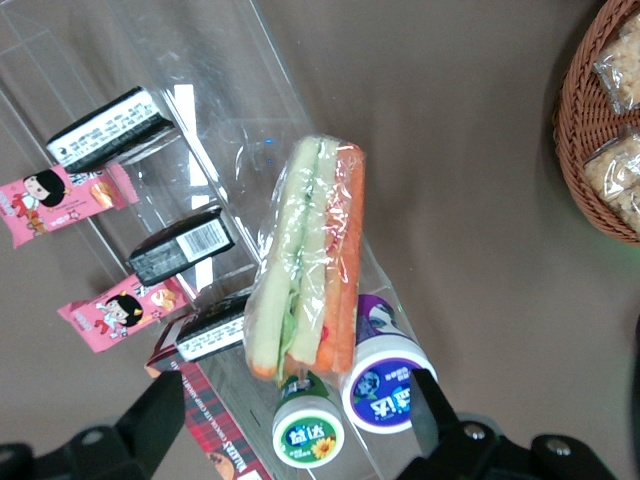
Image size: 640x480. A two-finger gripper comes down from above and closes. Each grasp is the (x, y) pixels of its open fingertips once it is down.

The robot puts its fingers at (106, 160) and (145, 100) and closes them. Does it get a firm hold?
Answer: No

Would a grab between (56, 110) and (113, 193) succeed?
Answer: Yes

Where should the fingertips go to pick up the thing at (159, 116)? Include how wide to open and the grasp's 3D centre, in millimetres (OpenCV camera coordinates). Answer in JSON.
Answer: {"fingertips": [[103, 96], [146, 163]], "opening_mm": 52, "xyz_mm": [-140, -77, 270]}

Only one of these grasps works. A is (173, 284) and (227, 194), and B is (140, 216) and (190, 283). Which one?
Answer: B

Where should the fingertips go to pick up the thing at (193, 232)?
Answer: [[173, 207], [209, 266]]

